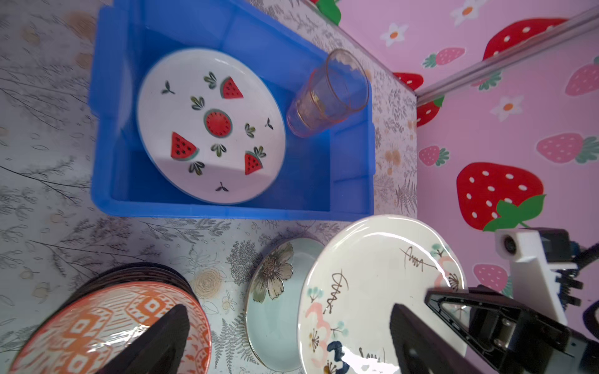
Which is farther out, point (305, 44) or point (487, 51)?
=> point (487, 51)
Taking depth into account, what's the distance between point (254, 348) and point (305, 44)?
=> 42.1cm
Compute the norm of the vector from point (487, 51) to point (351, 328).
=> 76.5cm
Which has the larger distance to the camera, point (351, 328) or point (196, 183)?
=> point (196, 183)
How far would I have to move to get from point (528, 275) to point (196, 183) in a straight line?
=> 39.6cm
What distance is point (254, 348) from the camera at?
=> 30.9cm
